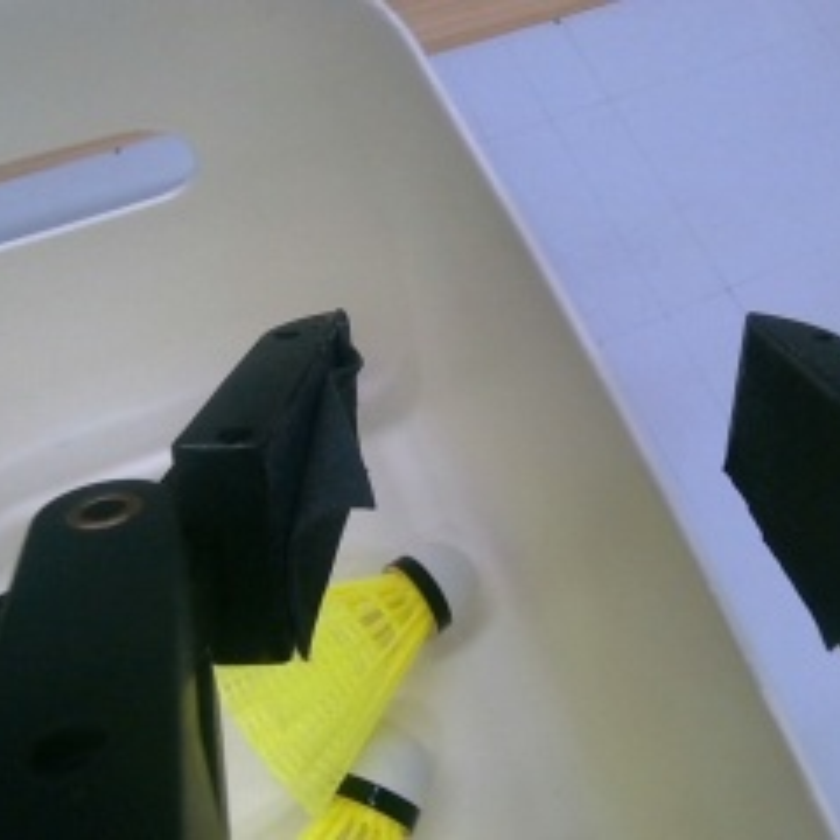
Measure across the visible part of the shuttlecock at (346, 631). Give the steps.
Real size ≈ 6.4 cm
Edges: (260, 755), (396, 560)
Size in pixels = √((396 - 260)² + (755 - 560)²) = 238 px
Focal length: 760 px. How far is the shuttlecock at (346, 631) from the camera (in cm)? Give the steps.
Depth = focal length · real size / size in pixels = 760 · 6.4 / 238 = 20.4 cm
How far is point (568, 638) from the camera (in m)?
0.25
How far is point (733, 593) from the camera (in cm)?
26.8
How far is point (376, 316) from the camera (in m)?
0.26
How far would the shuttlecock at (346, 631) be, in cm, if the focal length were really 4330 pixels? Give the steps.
Depth = focal length · real size / size in pixels = 4330 · 6.4 / 238 = 116.4 cm
